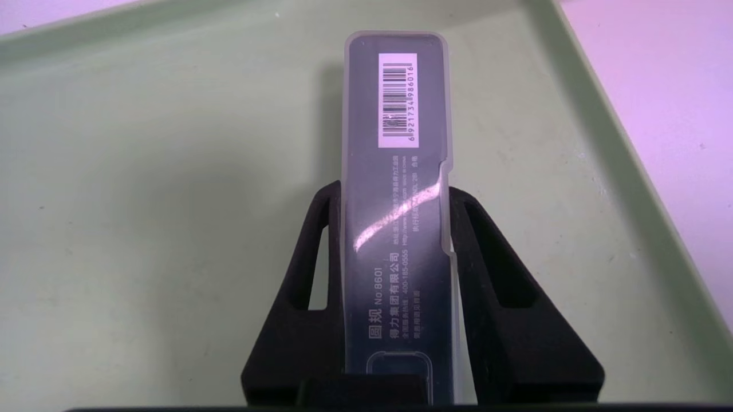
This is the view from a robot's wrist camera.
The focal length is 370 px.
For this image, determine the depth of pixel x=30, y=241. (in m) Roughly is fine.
0.14

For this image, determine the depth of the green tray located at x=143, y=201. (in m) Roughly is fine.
0.15

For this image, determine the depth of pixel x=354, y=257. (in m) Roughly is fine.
0.11

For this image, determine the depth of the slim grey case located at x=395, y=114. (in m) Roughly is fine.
0.11

